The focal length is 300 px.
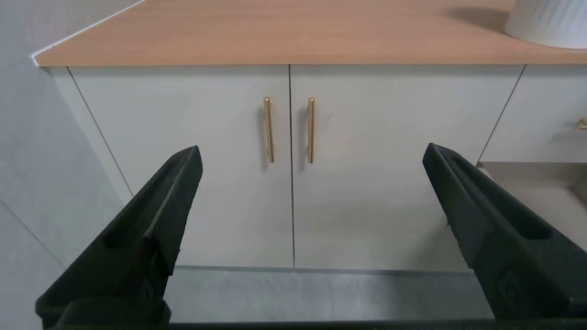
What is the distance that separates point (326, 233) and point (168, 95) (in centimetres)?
46.9

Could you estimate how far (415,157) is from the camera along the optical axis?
0.568m

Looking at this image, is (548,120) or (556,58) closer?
(556,58)

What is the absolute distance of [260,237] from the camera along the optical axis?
0.759 meters

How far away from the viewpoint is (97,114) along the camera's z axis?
52.7cm

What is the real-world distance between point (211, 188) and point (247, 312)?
45.3 centimetres

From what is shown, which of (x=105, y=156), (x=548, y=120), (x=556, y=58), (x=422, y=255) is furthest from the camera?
(x=422, y=255)

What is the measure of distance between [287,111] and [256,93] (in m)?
0.060

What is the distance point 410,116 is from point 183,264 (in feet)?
2.299

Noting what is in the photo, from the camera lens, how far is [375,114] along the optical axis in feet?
1.670

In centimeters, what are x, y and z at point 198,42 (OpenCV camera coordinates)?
(-15.3, -20.7, 49.0)

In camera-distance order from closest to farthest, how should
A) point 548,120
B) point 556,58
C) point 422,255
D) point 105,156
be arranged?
point 556,58 < point 548,120 < point 105,156 < point 422,255

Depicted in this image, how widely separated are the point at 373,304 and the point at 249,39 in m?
0.786

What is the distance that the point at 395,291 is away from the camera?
2.974 feet

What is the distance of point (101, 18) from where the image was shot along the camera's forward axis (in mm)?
600

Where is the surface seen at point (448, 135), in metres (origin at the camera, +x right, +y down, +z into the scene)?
(0.276, -0.061, 0.532)

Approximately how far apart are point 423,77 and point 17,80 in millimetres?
600

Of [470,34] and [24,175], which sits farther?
[470,34]

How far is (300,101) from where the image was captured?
0.497 m

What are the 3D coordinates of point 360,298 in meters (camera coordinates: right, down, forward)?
(0.205, 0.387, 0.899)

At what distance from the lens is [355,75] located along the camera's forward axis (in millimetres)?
463

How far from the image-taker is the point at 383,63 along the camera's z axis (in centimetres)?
44.2
